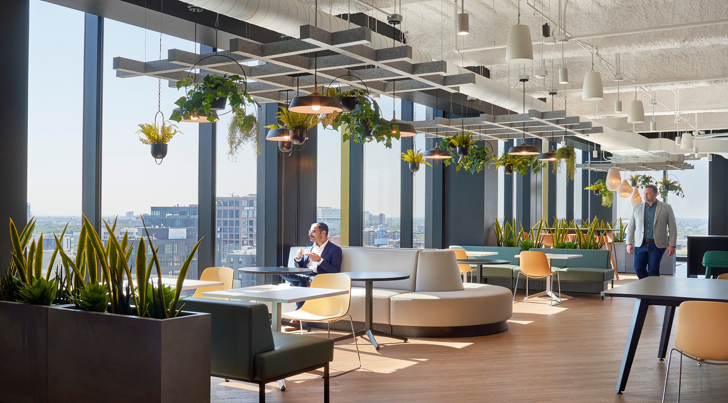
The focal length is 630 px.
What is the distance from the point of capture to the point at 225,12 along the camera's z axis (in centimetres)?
428

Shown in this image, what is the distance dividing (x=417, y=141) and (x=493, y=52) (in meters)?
3.43

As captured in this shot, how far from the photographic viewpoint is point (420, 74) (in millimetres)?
5051

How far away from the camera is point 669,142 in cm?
1502

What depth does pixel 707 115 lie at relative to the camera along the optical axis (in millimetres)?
13555

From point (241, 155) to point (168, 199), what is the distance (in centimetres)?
119

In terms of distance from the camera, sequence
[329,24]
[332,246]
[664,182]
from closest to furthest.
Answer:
[329,24] → [332,246] → [664,182]

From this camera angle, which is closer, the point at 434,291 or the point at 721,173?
the point at 434,291

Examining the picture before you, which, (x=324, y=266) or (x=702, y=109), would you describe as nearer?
(x=324, y=266)

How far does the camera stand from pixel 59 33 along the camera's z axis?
5.41 meters

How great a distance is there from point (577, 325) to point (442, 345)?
196 centimetres

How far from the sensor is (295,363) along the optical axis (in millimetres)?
3605

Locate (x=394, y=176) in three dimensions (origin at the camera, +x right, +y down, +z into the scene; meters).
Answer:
(0.50, -0.41, 10.16)

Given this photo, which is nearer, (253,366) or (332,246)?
(253,366)

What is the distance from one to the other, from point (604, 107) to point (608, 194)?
6.46 metres

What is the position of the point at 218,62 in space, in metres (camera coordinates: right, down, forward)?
(-1.10, -1.05, 4.73)

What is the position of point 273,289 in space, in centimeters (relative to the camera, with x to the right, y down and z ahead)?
(-65, 63, 450)

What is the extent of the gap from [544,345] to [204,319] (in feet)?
11.9

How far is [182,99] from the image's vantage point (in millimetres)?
4480

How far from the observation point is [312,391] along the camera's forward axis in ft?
13.7

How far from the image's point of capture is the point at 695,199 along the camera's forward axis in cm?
1797

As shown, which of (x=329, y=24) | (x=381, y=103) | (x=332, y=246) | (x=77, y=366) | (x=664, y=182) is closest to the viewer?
(x=77, y=366)

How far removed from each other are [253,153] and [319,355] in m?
4.15
